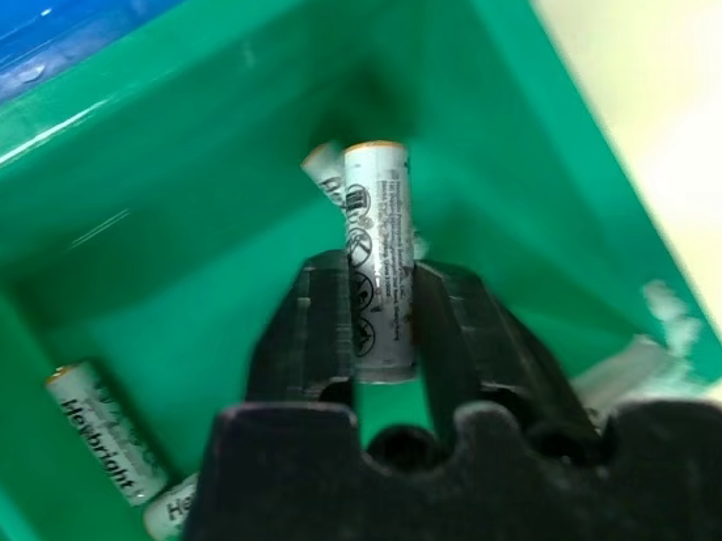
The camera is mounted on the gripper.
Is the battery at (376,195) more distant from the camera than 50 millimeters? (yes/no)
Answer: yes
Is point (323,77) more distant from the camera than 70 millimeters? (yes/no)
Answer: yes
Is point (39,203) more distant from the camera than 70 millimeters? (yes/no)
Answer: yes
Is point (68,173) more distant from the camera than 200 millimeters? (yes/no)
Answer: no
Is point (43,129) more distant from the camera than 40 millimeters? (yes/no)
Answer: yes
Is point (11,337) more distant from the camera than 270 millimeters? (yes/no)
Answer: no
